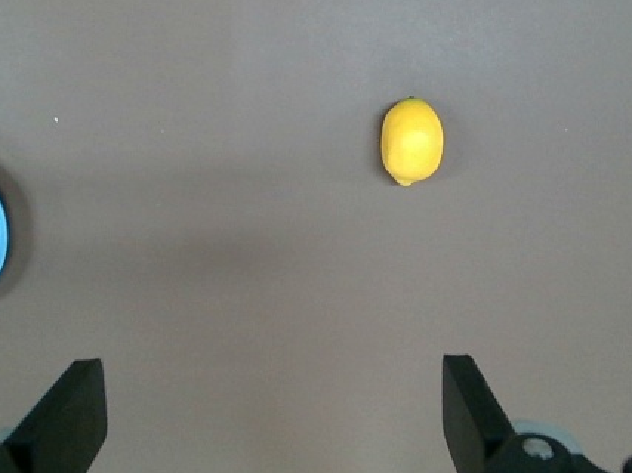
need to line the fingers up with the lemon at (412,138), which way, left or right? right
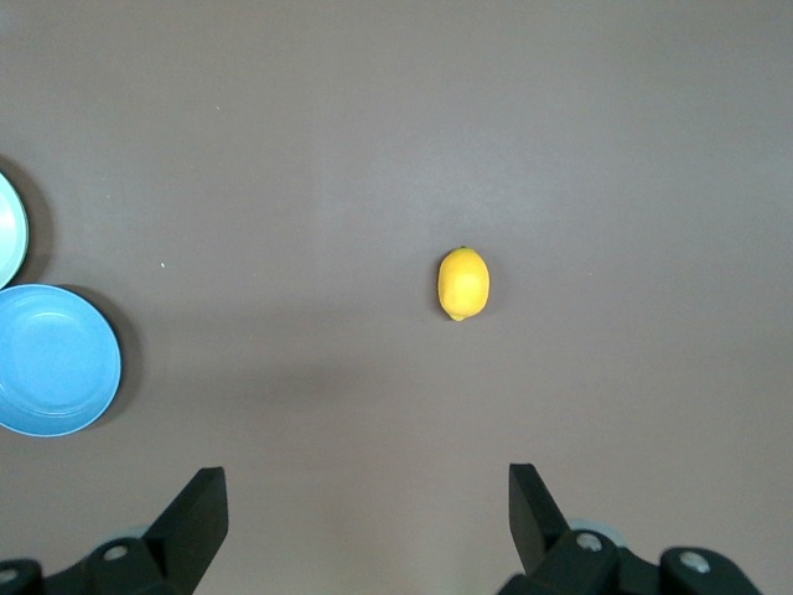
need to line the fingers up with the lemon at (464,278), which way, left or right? right
